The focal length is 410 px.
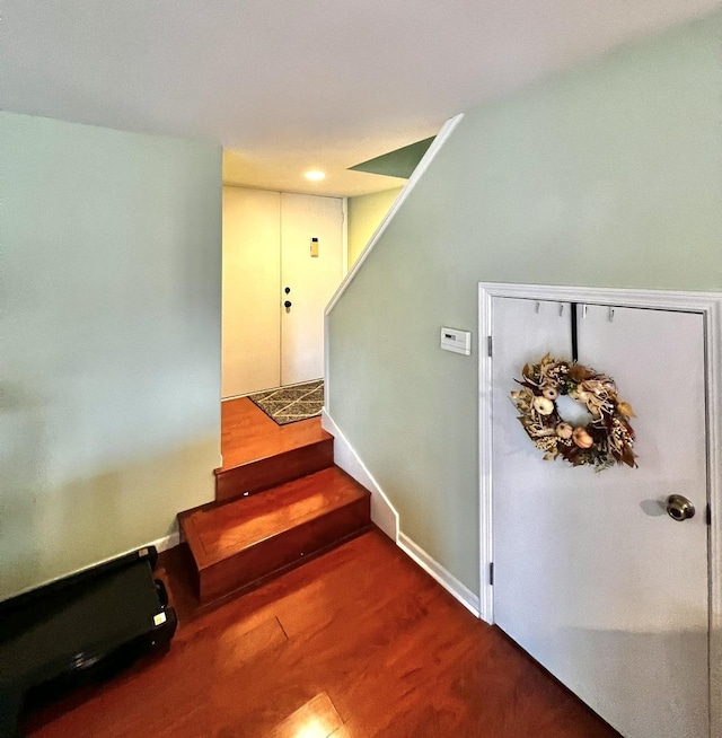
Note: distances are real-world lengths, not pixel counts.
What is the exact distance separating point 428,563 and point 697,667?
123cm

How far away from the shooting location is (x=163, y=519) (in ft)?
7.90

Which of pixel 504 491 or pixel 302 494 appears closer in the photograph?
pixel 504 491

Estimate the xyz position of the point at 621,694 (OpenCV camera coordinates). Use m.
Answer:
(0.92, 1.15, 1.45)

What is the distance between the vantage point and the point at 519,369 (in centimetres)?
164

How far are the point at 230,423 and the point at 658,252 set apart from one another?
2853 mm

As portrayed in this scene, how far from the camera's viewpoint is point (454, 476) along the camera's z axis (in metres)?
2.05

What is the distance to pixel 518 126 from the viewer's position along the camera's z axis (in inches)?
62.6

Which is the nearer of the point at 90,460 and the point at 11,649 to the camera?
the point at 11,649

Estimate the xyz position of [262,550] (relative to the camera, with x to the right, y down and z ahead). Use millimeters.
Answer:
(-531, 974, 2203)

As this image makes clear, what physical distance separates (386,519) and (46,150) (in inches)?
102

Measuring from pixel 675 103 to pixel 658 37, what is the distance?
21cm

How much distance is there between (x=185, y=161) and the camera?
2189 millimetres

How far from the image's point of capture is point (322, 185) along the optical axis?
349 cm

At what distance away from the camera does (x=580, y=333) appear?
4.65ft

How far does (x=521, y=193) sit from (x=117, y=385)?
7.02 feet

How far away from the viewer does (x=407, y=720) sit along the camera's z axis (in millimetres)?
1524

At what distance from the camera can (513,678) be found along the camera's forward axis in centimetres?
168

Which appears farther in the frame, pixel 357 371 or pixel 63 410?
pixel 357 371

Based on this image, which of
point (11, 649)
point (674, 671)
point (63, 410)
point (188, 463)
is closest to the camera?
point (674, 671)

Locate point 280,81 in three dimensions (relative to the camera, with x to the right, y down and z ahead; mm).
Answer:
(-298, -1059, 1511)

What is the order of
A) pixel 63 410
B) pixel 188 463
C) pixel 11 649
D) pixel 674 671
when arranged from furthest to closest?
pixel 188 463, pixel 63 410, pixel 11 649, pixel 674 671

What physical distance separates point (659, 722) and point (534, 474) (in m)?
0.85
